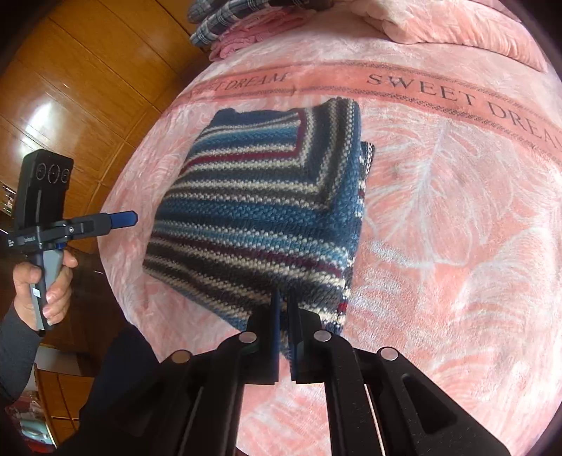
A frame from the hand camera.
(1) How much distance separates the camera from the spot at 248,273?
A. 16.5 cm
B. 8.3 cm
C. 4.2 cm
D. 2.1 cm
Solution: A
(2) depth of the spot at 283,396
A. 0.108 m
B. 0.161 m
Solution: B
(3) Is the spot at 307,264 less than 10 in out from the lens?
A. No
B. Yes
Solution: B
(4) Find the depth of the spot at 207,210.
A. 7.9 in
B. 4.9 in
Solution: A
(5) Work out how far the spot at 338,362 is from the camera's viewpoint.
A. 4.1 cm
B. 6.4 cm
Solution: B
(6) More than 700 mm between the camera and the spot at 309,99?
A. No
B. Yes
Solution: A
